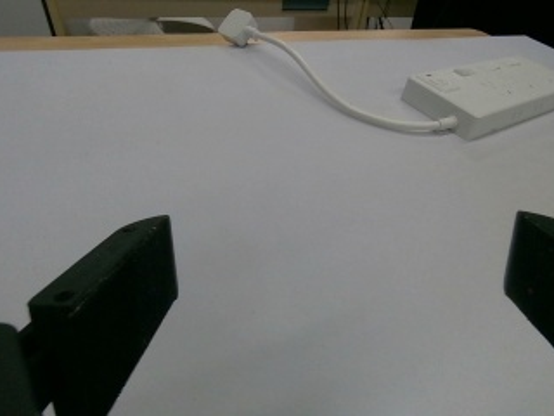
What is the direct line distance between the spot at x=148, y=87 and the spot at x=25, y=117?
A. 17.6cm
B. 9.8cm
C. 5.4cm
D. 31.8cm
B
What is the direct line distance between the spot at x=89, y=231 and the spot at x=148, y=297?
A. 31.4cm
B. 7.3cm
C. 15.1cm
D. 3.5cm
C
What is the direct line distance between the spot at x=63, y=111 and the spot at x=336, y=200?
A. 10.2cm
B. 22.1cm
B
what is distance of the spot at x=148, y=297 to the camera
A. 23.0cm
B. 13.9cm
C. 38.0cm
D. 8.4cm
D
Can you tell if the spot at x=63, y=111 is more than 13cm away from the camera?
A. No
B. Yes
B
